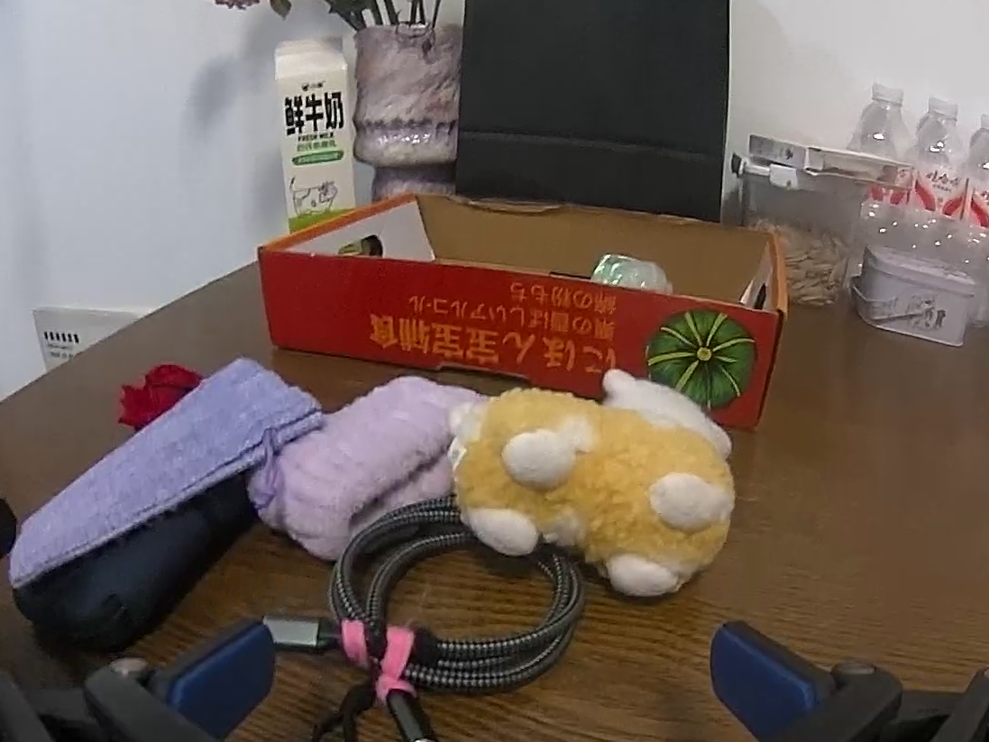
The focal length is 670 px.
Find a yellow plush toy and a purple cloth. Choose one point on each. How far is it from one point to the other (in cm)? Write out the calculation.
Yellow plush toy: pixel (625, 479), depth ≈ 21.7 cm
Purple cloth: pixel (239, 414), depth ≈ 26.5 cm
Offset across the image ≈ 15.2 cm
Depth offset = 26.5 - 21.7 = 4.8 cm
Total distance = √(offset across the image² + depth offset²) = √(15.2² + 4.8²) = 15.9 cm
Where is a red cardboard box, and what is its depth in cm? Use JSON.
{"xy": [429, 283], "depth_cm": 37.3}
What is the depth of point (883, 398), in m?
0.40
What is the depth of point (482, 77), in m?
0.56
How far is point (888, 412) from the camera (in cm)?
37.9
